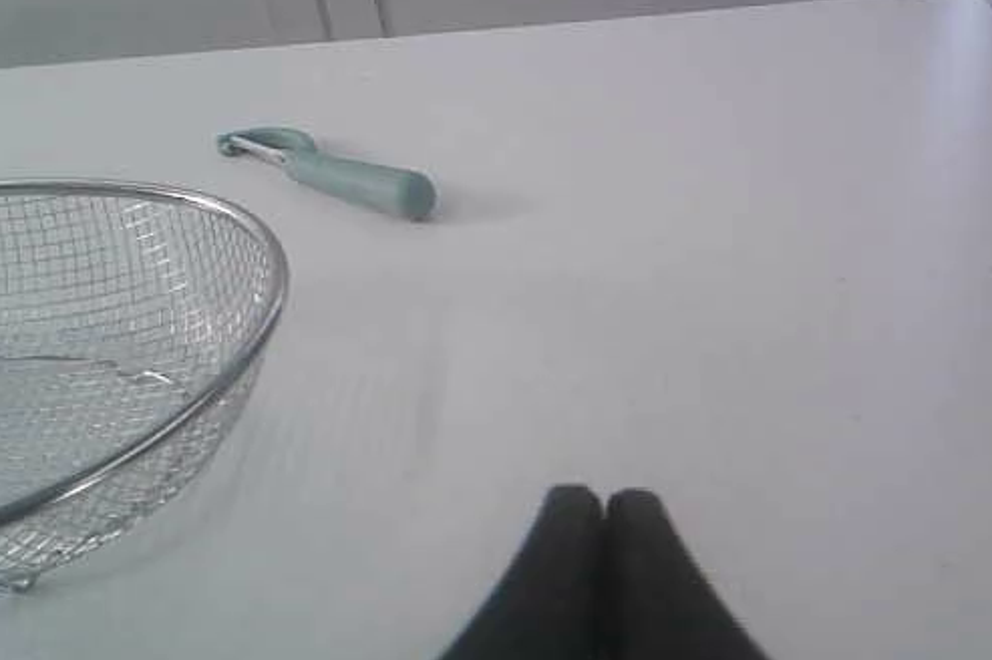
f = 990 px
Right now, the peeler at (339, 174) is 43.2 centimeters from the gripper tips.
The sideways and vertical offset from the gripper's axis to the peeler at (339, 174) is 13.4 centimeters to the left and 4.6 centimeters down.
